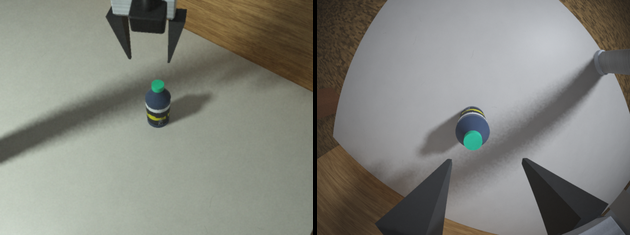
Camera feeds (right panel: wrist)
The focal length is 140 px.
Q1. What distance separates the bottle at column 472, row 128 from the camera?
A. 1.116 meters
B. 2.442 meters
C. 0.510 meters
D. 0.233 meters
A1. D. 0.233 meters

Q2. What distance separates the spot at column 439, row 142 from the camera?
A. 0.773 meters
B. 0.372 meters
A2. B. 0.372 meters

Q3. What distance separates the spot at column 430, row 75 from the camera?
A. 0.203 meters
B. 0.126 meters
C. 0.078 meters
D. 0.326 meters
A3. D. 0.326 meters

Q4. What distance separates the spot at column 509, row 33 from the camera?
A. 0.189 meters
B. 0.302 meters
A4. B. 0.302 meters

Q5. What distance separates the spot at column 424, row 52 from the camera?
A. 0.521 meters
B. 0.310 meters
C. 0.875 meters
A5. B. 0.310 meters

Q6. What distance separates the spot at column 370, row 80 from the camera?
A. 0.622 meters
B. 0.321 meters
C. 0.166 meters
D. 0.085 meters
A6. B. 0.321 meters

